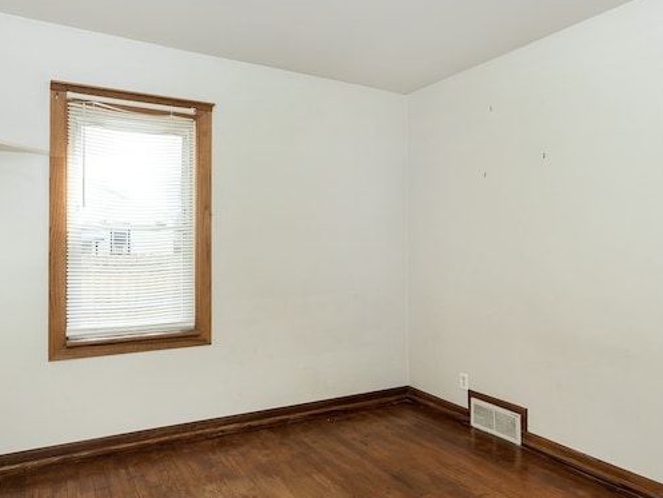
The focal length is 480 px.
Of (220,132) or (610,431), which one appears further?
(220,132)

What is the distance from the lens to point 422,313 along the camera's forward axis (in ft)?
14.1

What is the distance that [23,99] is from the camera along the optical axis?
290cm

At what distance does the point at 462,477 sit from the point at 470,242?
68.6 inches

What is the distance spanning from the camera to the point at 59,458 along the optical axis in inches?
116

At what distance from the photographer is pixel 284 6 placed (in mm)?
2804

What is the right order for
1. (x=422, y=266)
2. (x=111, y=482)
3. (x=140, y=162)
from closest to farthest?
(x=111, y=482)
(x=140, y=162)
(x=422, y=266)

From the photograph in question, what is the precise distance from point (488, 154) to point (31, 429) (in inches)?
144

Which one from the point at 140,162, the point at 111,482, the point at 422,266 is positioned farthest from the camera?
the point at 422,266

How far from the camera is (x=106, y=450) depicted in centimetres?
309

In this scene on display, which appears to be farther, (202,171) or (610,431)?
(202,171)

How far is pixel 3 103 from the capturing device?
2.84m

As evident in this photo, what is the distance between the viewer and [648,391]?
2715mm

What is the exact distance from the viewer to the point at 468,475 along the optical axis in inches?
115

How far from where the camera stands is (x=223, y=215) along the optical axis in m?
3.55

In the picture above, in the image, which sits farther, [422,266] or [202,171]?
[422,266]

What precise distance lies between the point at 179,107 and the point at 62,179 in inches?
37.0

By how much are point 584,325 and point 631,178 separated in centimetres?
92

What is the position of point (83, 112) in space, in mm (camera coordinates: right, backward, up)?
(-1618, -3080, 886)

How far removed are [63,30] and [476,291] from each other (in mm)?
3417

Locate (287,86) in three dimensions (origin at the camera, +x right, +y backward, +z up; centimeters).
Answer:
(-36, -385, 130)

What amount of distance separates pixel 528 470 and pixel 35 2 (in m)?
4.07

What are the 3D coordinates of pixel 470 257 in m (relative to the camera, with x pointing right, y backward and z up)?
(1.10, -3.84, -0.06)
